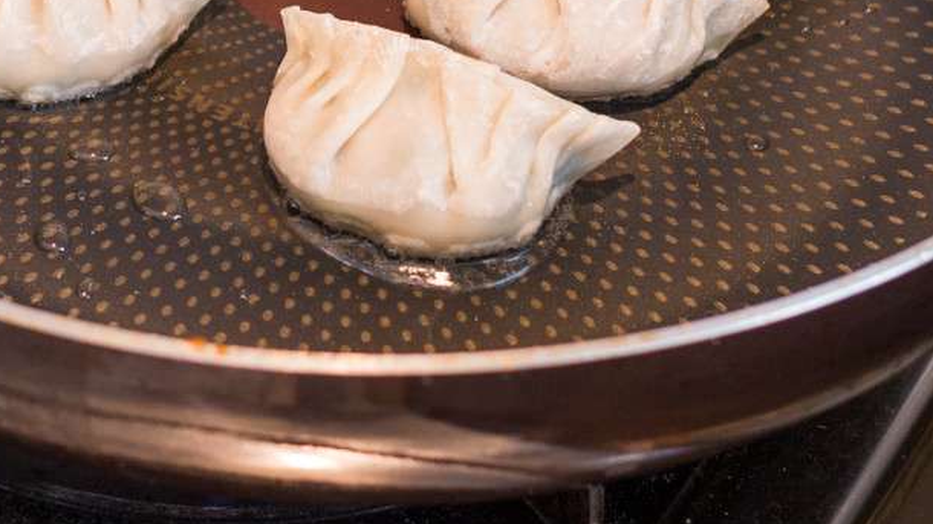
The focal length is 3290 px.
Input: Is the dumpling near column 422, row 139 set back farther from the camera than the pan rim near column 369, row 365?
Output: Yes.
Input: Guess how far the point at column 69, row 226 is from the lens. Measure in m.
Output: 0.578 m.
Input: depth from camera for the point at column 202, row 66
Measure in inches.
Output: 24.3 in.
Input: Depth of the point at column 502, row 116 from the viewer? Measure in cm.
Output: 58.1 cm.
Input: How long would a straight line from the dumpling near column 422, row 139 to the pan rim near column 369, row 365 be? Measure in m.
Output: 0.094 m.
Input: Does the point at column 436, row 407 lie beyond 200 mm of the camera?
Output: Yes.
